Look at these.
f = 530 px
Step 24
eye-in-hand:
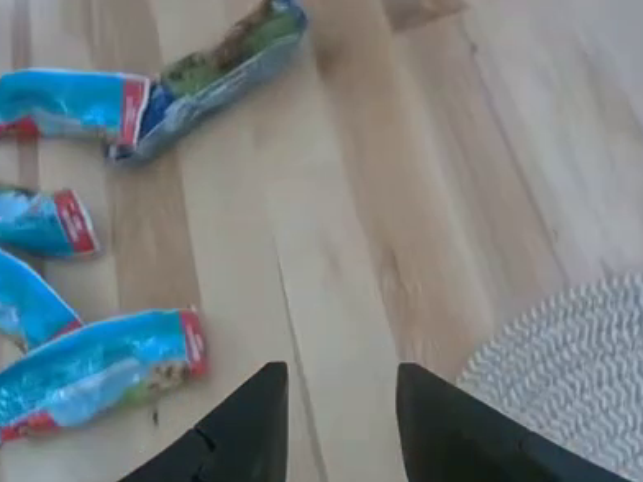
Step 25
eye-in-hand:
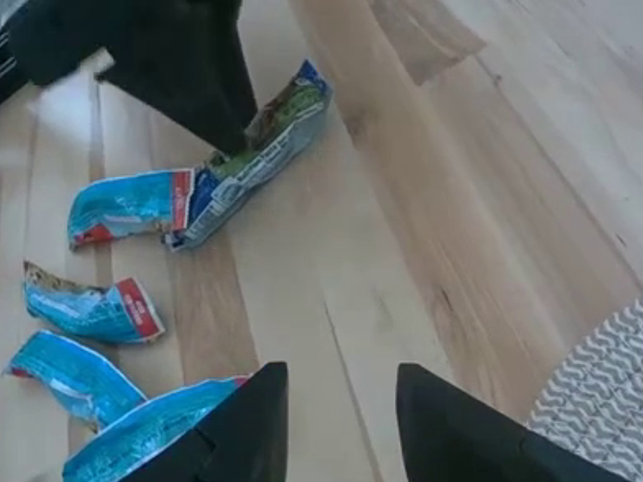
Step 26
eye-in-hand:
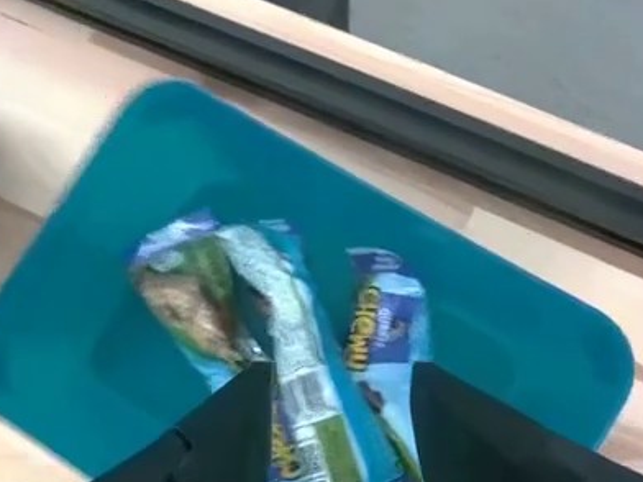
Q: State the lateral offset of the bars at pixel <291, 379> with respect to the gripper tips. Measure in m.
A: Left: 0.011m
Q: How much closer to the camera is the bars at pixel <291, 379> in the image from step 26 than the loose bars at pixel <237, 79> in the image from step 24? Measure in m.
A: 0.089m
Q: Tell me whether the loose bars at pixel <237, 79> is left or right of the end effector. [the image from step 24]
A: Left
